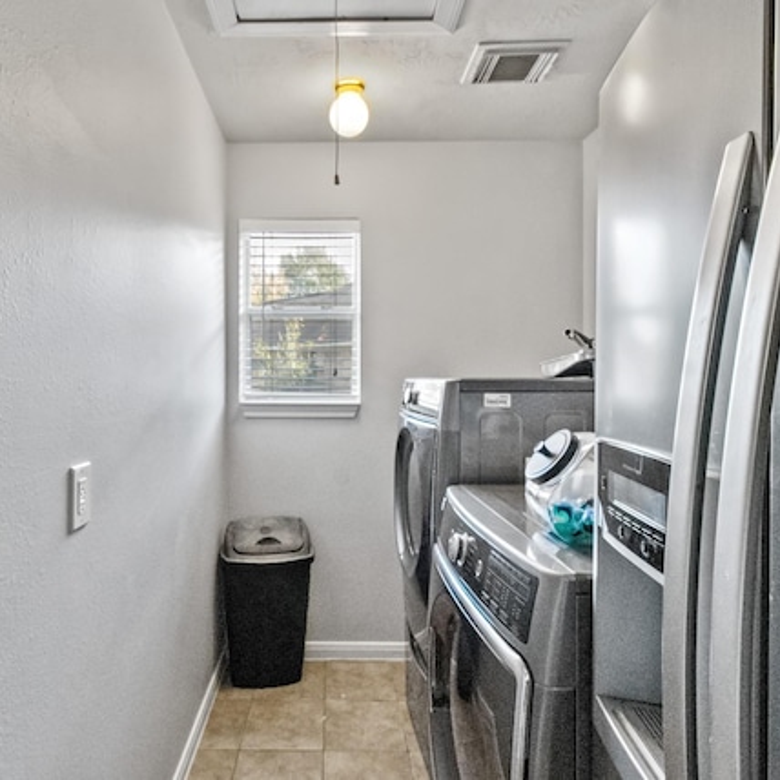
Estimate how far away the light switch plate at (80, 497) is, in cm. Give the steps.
Edges: (79, 462), (79, 531)
Actual size ≈ 13.4 cm
Size in pixels = 531 - 462 = 69 px
Focal length ≈ 650 px
Depth = focal length · actual size / size in pixels = 650 · 13.4 / 69 = 126.2 cm
